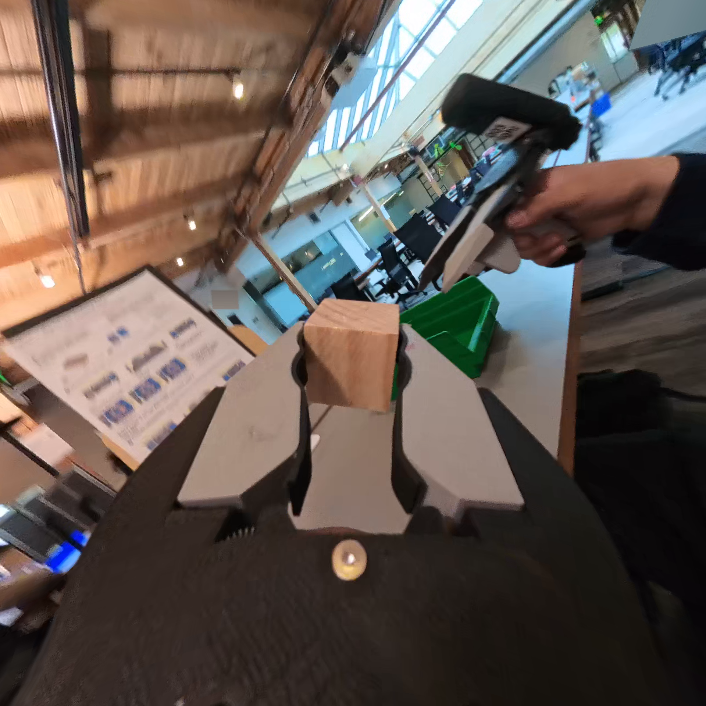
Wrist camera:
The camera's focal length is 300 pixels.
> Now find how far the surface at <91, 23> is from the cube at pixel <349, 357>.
I get 121.1 in.
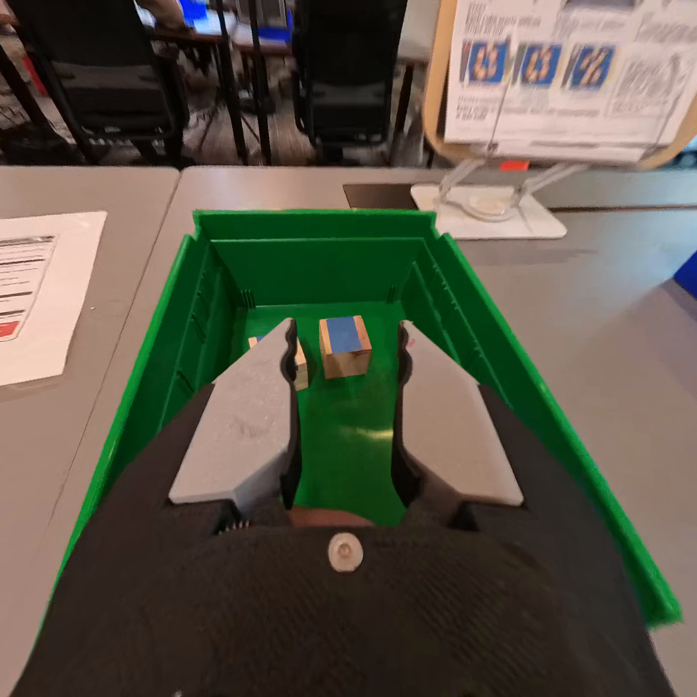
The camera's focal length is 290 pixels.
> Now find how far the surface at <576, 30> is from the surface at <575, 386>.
I get 13.5 in.
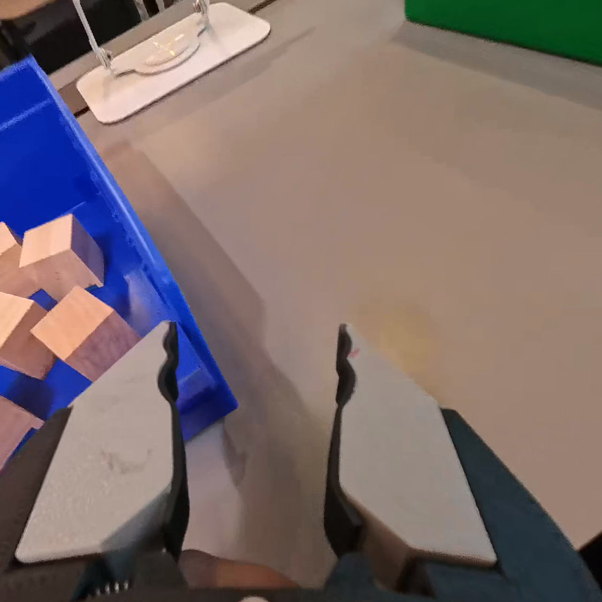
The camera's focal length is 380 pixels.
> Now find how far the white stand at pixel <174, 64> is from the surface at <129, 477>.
I get 20.6 in.
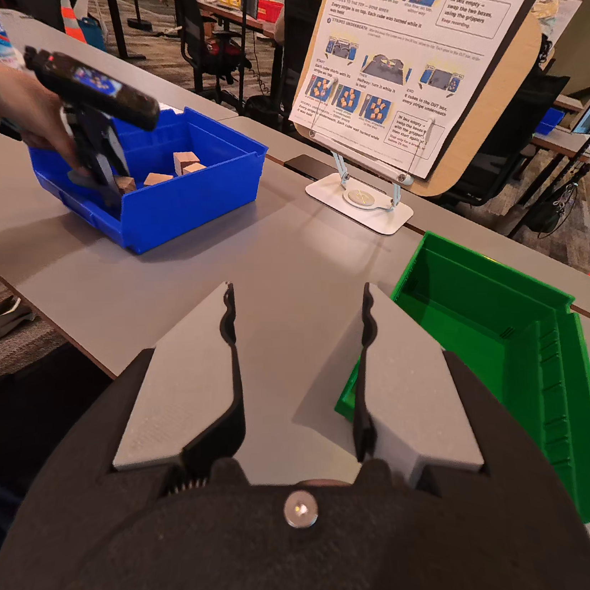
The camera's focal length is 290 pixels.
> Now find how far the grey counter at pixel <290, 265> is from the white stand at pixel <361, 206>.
I get 10.7 in.
